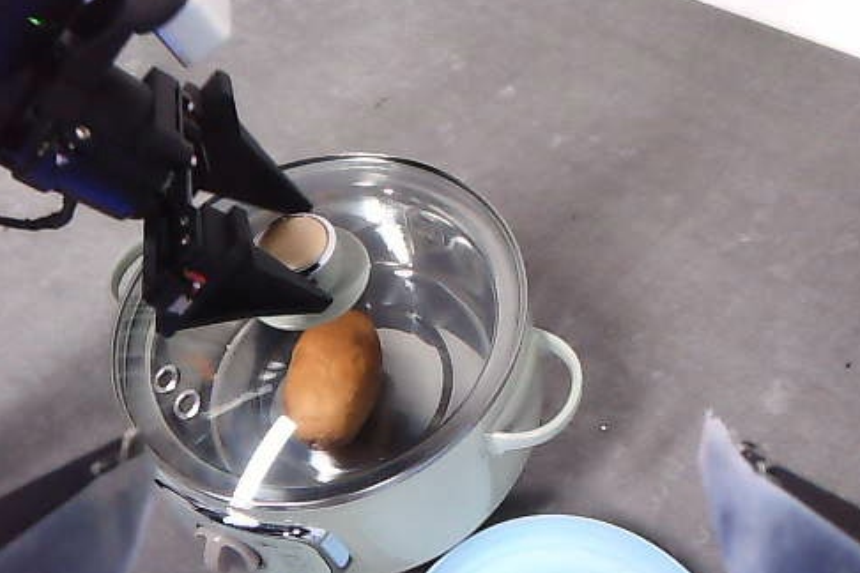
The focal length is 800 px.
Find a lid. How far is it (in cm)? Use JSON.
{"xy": [445, 292], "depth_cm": 53.2}
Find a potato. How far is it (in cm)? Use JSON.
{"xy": [335, 374], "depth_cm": 46.4}
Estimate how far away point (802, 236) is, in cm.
60.3
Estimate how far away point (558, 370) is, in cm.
56.4
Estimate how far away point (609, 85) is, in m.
0.726
